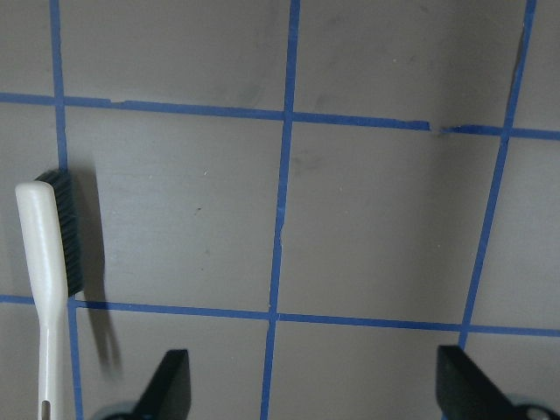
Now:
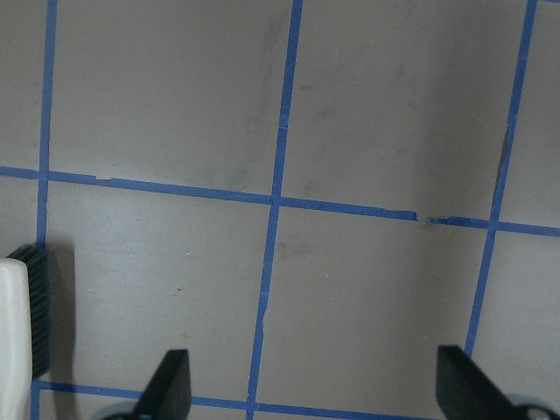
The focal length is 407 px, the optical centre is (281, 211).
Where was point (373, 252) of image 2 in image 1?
[386, 164]
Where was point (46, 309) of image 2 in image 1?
[75, 231]
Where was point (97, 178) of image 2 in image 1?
[111, 101]
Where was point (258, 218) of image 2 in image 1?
[272, 134]
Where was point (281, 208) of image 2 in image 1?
[294, 124]
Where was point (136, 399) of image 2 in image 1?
[165, 313]
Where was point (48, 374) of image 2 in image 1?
[82, 293]
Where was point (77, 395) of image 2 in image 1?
[110, 311]
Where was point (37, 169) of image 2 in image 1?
[52, 95]
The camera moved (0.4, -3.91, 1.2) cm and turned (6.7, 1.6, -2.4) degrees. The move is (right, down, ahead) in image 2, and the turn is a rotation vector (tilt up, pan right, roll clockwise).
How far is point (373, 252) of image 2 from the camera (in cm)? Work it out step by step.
Same point in image 1: (386, 164)
Lens distortion: small
With the camera's turn undone = (386, 164) rotated by (-6.7, -1.6, 2.4) degrees = (374, 216)
Shift in y = 216 - 252 = -36 px
Pixels from centre = 216 - 211 = 5 px
Depth = (focal length · move down - pixels from centre · move ahead) / shift = (407 · (-3.91) - 5 · 1.2) / (-36) = (-1591.37 - 6) / (-36) = -1597.37 / (-36) = 44.4 cm
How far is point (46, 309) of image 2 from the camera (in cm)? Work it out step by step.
Same point in image 1: (75, 231)
Lens distortion: small
With the camera's turn undone = (75, 231) rotated by (-6.7, -1.6, 2.4) degrees = (56, 271)
Shift in y = 271 - 309 = -38 px
Pixels from centre = 271 - 211 = 60 px
Depth = (focal length · move down - pixels from centre · move ahead) / shift = (407 · (-3.91) - 60 · 1.2) / (-38) = (-1591.37 - 72) / (-38) = -1663.37 / (-38) = 43.8 cm
